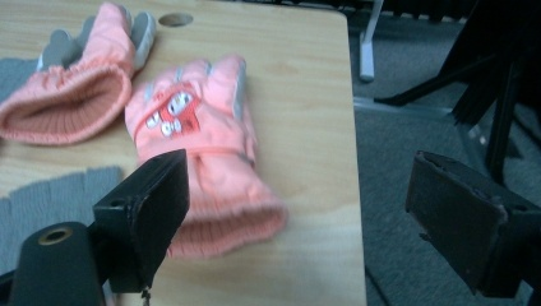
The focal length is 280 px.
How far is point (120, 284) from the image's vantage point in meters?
0.066

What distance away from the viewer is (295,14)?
42.8 centimetres

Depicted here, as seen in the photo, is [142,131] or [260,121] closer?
[142,131]

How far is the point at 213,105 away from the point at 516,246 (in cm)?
18.3

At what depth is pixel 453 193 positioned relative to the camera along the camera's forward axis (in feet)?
0.239

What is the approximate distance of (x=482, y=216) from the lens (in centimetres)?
6.4

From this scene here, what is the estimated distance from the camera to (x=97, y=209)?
6.1 centimetres

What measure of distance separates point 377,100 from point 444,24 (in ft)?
3.535

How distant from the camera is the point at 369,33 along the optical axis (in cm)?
150.2

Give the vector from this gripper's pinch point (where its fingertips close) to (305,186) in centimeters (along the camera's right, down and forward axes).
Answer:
(1.9, 2.0, 10.2)

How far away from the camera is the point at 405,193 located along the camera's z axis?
3.032ft

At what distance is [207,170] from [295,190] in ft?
0.266

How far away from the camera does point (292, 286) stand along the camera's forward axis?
166 mm

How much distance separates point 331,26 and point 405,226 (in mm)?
680

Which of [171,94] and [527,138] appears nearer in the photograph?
[171,94]

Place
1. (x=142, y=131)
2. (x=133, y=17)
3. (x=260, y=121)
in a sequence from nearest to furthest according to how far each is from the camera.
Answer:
(x=142, y=131), (x=260, y=121), (x=133, y=17)

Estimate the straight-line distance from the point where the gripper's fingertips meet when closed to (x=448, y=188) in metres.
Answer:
0.055

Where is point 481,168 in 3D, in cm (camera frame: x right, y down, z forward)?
(76.5, 5.9, 99.4)

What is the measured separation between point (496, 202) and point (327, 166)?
16.8 centimetres

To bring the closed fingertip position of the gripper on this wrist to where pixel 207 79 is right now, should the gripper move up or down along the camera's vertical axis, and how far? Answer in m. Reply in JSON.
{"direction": "up", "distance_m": 0.066}

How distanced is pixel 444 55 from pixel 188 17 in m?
1.609

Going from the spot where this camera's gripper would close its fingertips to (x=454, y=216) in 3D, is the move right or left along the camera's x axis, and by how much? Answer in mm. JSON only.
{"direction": "right", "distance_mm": 40}

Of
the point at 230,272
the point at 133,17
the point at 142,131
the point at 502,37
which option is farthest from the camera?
the point at 502,37

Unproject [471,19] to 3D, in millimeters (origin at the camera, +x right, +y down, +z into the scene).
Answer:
(730, -483, 997)

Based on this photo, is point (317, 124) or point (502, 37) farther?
point (502, 37)

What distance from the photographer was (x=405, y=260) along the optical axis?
30.43 inches

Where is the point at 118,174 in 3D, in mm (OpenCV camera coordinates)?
(-114, 16, 207)
